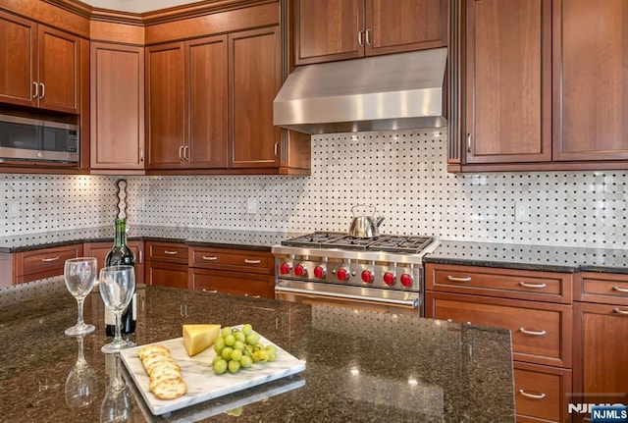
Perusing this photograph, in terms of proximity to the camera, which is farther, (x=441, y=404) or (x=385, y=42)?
(x=385, y=42)

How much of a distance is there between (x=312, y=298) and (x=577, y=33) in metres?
2.03

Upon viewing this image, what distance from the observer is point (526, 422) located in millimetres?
2273

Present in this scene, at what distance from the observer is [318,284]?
265cm

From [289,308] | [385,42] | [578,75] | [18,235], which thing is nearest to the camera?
[289,308]

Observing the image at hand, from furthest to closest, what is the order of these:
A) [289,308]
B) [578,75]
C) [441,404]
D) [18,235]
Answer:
[18,235] > [578,75] > [289,308] > [441,404]

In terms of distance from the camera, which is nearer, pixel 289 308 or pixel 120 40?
pixel 289 308

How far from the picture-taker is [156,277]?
3359mm

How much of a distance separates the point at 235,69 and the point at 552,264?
2425 millimetres

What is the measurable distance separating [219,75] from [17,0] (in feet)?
4.47

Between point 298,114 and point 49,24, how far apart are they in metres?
1.95

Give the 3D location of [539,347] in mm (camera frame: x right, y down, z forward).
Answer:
(1110, 672, 2217)

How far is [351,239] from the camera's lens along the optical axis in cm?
285

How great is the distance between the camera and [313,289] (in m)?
2.64

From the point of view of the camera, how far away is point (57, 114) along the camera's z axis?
3.38 meters

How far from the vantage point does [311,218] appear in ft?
11.3

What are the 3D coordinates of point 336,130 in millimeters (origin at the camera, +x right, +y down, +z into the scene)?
(156, -577, 3184)

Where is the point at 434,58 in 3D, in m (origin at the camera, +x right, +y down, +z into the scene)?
(0.71, -0.90, 2.64)

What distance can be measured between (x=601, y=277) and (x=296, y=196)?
6.84ft

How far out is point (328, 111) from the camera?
2717 millimetres

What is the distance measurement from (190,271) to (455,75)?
215 cm

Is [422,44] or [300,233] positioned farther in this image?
[300,233]

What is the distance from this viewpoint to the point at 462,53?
2605 millimetres
